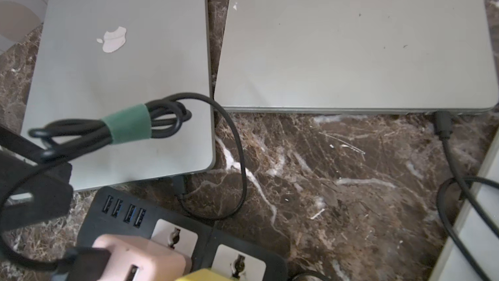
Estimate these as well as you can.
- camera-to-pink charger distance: 10.7 cm
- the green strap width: 1.9 cm
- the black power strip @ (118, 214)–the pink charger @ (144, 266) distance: 7.8 cm
